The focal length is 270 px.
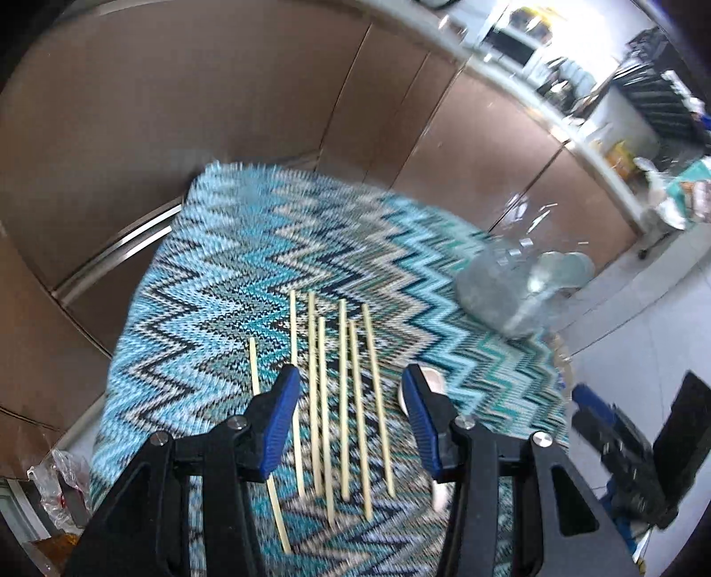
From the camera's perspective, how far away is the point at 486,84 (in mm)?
633

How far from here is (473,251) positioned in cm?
42.4

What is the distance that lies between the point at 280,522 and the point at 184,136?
0.421m

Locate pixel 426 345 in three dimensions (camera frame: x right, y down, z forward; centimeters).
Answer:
(8.2, 5.1, 29.2)

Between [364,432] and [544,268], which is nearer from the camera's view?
[364,432]

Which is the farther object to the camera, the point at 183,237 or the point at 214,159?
the point at 214,159

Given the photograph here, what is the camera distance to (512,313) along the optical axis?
30.5 cm

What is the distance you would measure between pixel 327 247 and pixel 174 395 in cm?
22.7

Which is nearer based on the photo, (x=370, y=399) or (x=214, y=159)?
(x=370, y=399)

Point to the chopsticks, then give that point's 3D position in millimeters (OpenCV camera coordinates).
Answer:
(342, 391), at (-9, 82, 233)

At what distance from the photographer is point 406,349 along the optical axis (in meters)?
0.280

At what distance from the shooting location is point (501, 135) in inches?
28.45

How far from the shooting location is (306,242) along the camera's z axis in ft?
1.017

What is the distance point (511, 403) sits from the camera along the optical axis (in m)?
0.290

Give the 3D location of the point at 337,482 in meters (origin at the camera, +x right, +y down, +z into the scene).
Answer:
(-0.012, 0.153, 0.190)

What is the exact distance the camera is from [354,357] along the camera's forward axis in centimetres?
25.5

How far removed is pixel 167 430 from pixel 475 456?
0.716ft

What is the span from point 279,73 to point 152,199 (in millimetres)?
250
